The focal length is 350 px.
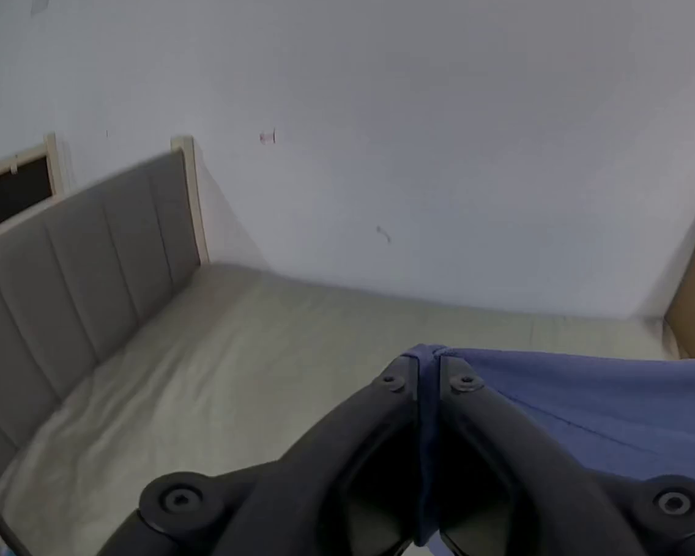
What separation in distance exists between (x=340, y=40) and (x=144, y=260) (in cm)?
73.7

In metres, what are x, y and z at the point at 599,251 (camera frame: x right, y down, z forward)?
(0.665, -0.048, 0.754)

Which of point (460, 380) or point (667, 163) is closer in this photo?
point (460, 380)

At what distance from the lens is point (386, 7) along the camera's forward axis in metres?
0.610

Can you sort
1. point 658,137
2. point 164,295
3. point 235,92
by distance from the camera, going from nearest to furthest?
point 658,137
point 235,92
point 164,295

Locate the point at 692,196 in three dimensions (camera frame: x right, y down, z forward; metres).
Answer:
(0.906, -0.174, 0.583)

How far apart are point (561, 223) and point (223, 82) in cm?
98.1

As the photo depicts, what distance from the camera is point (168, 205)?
35.39 inches

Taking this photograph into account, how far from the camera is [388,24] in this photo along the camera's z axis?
0.629m

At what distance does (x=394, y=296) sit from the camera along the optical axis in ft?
3.189

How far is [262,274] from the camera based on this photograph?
41.92 inches

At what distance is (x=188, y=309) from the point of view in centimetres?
90.8

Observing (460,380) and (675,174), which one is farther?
(675,174)

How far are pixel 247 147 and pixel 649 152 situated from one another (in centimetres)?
106.9

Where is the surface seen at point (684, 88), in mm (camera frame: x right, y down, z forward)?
(793, -425, 455)

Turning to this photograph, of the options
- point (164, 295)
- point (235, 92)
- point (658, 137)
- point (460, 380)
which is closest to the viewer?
point (460, 380)

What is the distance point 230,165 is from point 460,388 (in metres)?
0.996

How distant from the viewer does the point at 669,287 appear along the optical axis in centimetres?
73.6

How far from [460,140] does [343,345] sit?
21.75 inches

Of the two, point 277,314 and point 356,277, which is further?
point 356,277

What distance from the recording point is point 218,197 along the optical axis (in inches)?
39.97

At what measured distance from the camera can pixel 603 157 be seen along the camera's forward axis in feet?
2.064

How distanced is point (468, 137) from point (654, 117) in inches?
19.04
